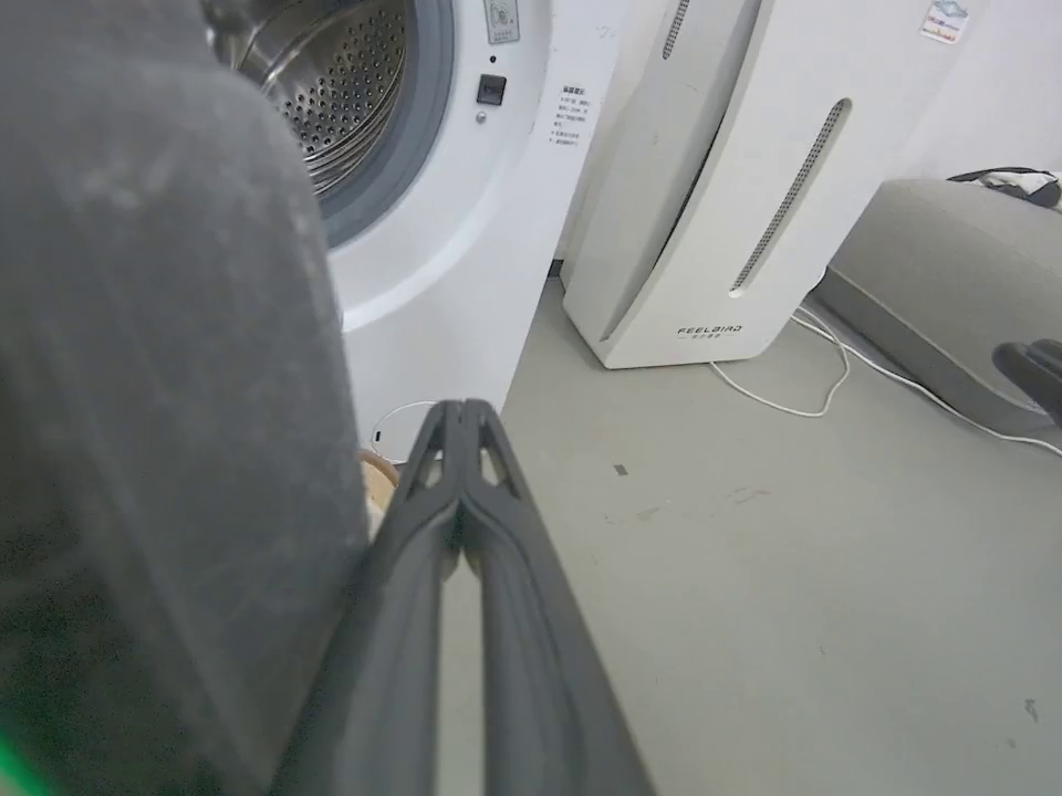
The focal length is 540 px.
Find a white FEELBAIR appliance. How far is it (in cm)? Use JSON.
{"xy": [784, 92], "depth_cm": 67.1}
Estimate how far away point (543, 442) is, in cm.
83.6
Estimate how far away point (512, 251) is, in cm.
53.0
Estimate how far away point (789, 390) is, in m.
1.064
